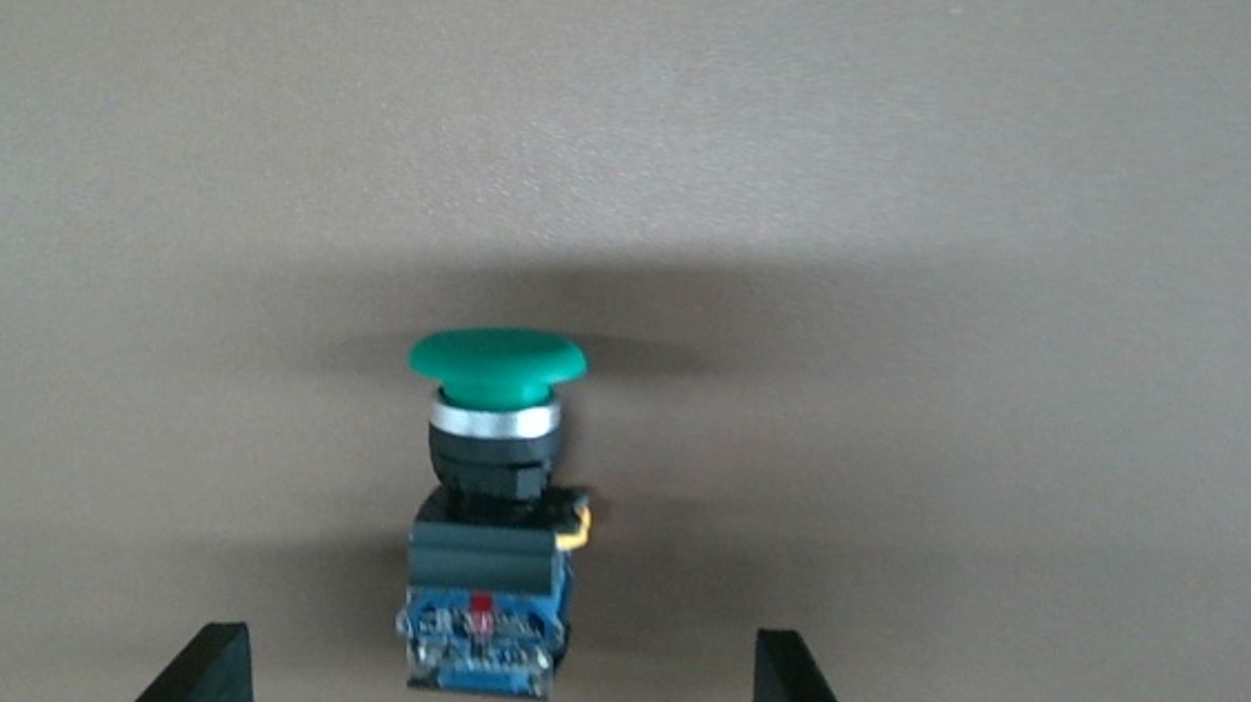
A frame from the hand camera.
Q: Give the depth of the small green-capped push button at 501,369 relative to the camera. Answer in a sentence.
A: From the lens, the small green-capped push button at 501,369 is about 0.178 metres away.
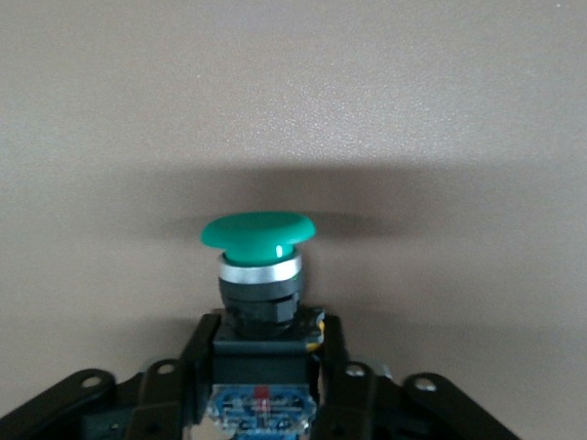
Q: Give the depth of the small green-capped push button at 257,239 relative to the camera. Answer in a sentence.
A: From the lens, the small green-capped push button at 257,239 is about 0.127 metres away.
